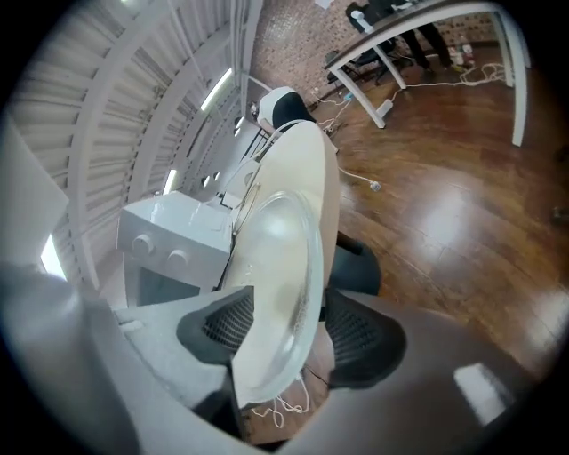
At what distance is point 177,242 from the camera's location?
0.723ft

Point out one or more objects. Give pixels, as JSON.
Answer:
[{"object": "plate", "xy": [279, 266]}]

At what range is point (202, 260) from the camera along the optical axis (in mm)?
255

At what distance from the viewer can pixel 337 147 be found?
4.375 feet

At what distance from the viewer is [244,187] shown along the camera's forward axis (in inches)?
21.10

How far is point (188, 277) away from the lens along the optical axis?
0.26 metres

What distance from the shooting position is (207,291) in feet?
0.95

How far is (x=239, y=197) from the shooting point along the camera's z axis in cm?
53.1
